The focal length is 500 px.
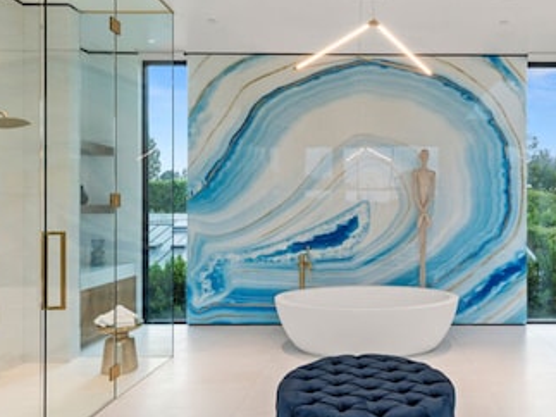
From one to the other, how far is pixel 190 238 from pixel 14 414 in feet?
9.24

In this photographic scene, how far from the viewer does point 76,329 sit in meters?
3.27

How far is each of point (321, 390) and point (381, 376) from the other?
323mm

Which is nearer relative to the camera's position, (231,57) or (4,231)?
(4,231)

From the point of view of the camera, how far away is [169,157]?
15.5ft

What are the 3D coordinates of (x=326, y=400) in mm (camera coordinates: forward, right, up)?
(2153, 217, -839)

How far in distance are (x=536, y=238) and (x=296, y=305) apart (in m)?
2.76

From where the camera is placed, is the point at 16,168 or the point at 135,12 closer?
the point at 16,168

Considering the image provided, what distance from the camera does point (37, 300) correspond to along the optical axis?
10.1ft

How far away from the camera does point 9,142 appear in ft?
10.00

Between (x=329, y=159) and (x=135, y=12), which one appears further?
(x=329, y=159)

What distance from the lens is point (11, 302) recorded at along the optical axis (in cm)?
307

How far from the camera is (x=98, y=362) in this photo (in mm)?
3409

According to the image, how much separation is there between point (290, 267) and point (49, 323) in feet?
8.63

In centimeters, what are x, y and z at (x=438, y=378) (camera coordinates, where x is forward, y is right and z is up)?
(234, 79, -84)

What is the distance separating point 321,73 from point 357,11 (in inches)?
46.5

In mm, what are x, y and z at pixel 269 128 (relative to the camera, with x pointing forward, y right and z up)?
(5321, -51, 816)

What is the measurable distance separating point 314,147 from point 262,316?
1833 mm

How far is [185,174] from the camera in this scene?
552cm

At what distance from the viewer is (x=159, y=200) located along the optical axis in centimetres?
433

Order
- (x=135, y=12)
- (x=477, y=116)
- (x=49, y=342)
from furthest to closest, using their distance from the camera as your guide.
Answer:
(x=477, y=116) > (x=135, y=12) > (x=49, y=342)

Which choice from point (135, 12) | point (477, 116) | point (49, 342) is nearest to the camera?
point (49, 342)

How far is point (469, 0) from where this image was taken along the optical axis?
3.74m
